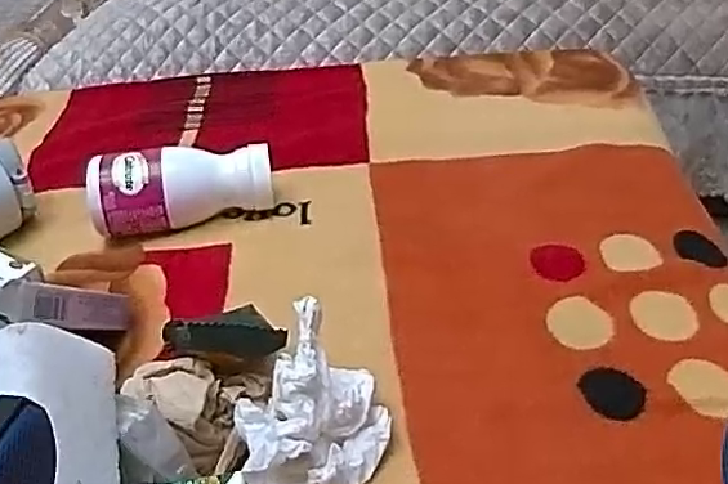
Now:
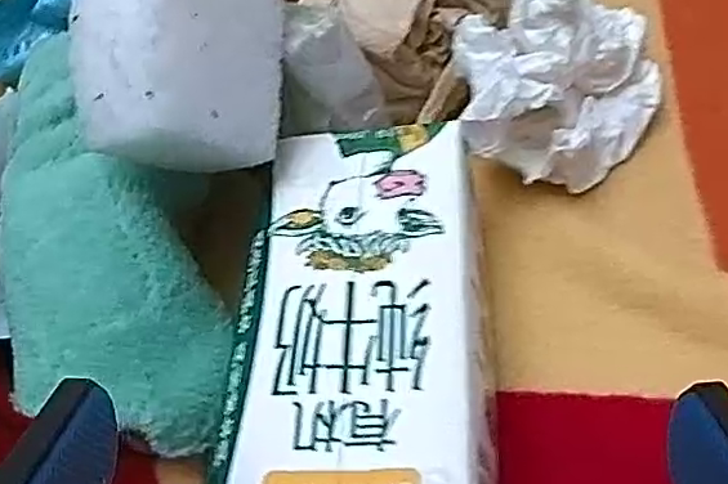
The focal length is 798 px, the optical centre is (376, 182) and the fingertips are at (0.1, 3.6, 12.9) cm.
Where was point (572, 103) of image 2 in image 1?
[321, 449]
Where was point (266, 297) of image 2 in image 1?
out of view
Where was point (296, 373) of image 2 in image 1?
out of view
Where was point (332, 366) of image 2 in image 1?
out of view
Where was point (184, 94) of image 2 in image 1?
[58, 472]
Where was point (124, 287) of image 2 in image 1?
out of view
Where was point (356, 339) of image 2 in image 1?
out of view
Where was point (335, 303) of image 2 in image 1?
out of view
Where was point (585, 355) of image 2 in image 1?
out of view
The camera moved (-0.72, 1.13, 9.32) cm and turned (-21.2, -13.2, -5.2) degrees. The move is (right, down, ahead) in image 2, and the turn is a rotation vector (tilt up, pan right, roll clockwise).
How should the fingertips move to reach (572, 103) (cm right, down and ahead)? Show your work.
In image 1: (321, 449)
Lens distortion: too large to triangulate
Depth by eye ≈ 19.5 cm
Right of the camera = (x − centre x) × depth / focal length = (572 − 376) × 19.5 / 798 = 4.8 cm
Down from the camera = (y − centre y) × depth / focal length = (103 − 182) × 19.5 / 798 = -1.9 cm
From the fingertips = (right, down, depth) − fingertips = (4.8, -1.9, 19.5) − (0.1, 3.6, 12.9) = (4.7, -5.5, 6.6) cm
Would the fingertips close on that exact spot? no
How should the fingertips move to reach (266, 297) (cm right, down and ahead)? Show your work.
In image 1: out of view, so can't triangulate
Depth by eye ≈ 15.6 cm
Right of the camera = (x − centre x) × depth / focal length = (266 − 376) × 15.6 / 798 = -2.2 cm
Down from the camera = (y − centre y) × depth / focal length = (297 − 182) × 15.6 / 798 = 2.2 cm
From the fingertips = (right, down, depth) − fingertips = (-2.2, 2.2, 15.6) − (0.1, 3.6, 12.9) = (-2.3, -1.4, 2.7) cm
Would the fingertips close on that exact spot? no
